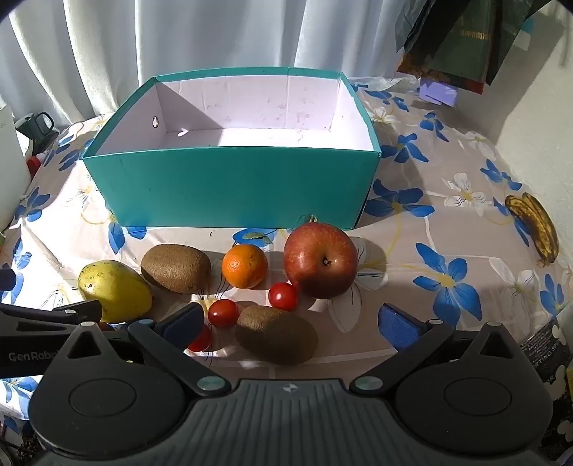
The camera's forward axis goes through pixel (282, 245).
1. How is the red apple positioned relative to the camera? Give its x, y, z in mm, where the axes are x right, y down, z forward.
(26, 12, 218)
